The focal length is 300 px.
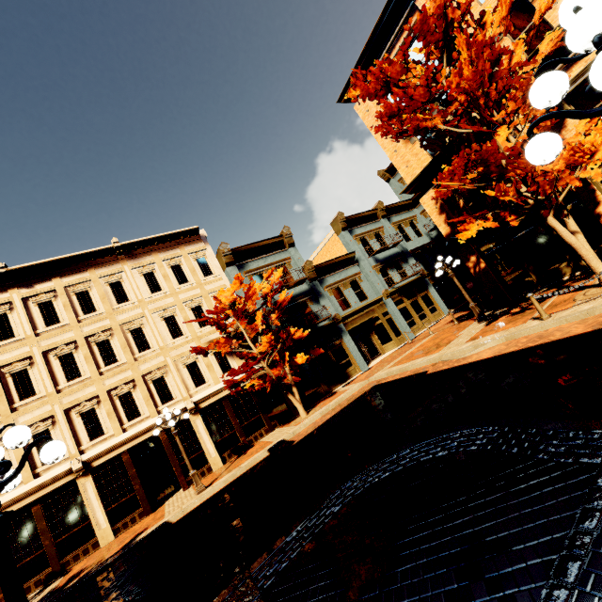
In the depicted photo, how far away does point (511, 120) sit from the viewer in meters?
12.6

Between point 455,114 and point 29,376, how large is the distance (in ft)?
76.6

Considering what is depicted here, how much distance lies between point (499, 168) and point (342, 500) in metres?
9.48

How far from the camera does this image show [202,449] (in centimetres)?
1529

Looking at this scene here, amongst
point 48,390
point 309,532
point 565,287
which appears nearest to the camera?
point 309,532

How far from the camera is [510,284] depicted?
1486 centimetres

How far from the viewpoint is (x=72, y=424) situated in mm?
13812

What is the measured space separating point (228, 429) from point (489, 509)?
48.6 feet

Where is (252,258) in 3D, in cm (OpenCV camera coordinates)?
(-331, -292, 2055)

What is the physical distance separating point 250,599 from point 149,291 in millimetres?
16260

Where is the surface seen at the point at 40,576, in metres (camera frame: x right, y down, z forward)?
(-10.03, 10.61, 11.61)

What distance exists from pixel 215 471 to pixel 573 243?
17.0 m

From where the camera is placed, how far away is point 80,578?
9742 mm

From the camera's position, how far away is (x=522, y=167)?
26.4ft

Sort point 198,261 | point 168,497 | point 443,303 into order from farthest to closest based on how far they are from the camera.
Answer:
1. point 443,303
2. point 198,261
3. point 168,497

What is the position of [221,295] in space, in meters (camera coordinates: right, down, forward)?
(-4.23, -0.28, 16.03)

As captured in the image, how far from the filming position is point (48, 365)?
1433 cm

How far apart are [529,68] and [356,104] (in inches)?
407

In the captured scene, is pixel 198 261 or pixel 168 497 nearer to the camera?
pixel 168 497

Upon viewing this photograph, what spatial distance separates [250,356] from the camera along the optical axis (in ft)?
54.3

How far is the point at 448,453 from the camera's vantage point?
513cm

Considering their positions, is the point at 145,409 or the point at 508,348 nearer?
the point at 508,348

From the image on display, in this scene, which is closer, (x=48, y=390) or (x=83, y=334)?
(x=48, y=390)
